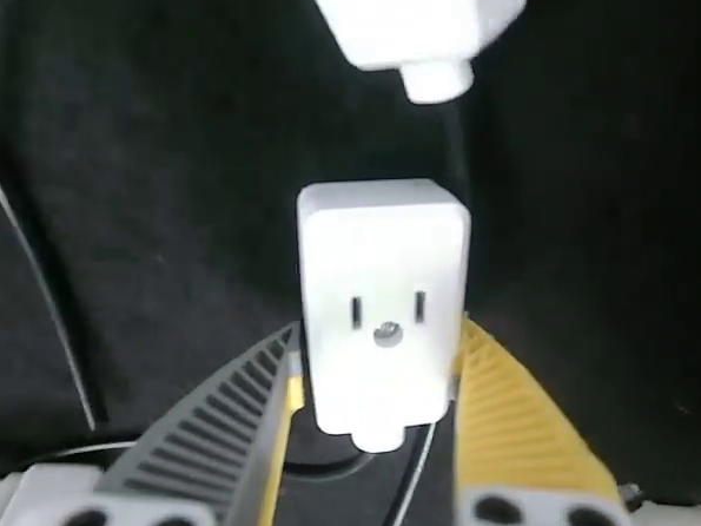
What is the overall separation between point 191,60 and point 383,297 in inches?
3.02

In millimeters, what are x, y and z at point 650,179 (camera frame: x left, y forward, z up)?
(-82, 145, 23)

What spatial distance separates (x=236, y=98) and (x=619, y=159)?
0.102m

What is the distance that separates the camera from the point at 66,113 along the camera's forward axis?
0.461 ft

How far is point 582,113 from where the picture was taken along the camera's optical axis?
0.450 feet

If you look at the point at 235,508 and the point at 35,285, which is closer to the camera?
the point at 235,508

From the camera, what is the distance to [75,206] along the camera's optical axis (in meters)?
0.151

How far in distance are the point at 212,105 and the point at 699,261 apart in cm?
14.5

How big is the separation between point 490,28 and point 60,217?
124mm

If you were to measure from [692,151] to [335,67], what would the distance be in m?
0.097

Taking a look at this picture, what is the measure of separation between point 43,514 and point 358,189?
0.084 m

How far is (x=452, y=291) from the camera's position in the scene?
120mm

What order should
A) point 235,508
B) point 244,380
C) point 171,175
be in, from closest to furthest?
point 235,508 < point 244,380 < point 171,175

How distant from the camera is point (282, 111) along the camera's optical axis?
5.47 inches

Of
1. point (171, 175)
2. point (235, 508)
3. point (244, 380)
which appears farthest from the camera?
point (171, 175)

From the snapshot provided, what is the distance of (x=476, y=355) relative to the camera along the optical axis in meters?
0.122

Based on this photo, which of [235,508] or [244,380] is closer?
[235,508]

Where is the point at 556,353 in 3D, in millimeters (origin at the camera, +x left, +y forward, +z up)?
(-67, 172, -29)

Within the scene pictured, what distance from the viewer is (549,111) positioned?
0.138 metres

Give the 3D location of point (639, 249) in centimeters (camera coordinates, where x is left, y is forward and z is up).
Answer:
(-8.4, 15.4, 0.4)

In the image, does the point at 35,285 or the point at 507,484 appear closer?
the point at 507,484

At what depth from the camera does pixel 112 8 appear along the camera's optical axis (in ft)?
0.427

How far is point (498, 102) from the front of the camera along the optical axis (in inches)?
5.44
